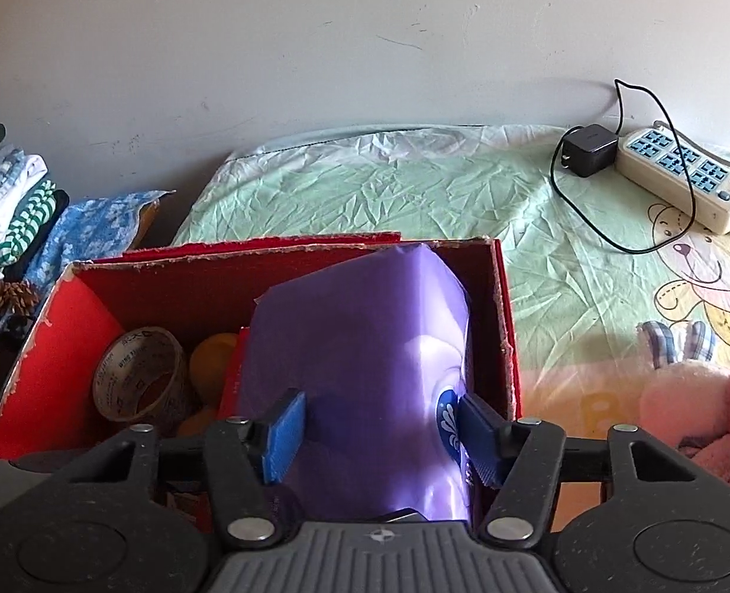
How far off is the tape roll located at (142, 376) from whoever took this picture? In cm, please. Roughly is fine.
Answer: Somewhere near 34 cm.
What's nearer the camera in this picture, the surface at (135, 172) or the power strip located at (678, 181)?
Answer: the power strip located at (678, 181)
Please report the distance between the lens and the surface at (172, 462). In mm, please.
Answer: Estimated at 83 mm.
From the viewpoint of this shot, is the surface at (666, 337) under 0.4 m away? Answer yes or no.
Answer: yes
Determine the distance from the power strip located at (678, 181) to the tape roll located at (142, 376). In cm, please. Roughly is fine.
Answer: My estimate is 56 cm.
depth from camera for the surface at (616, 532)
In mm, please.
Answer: 50 mm, roughly.
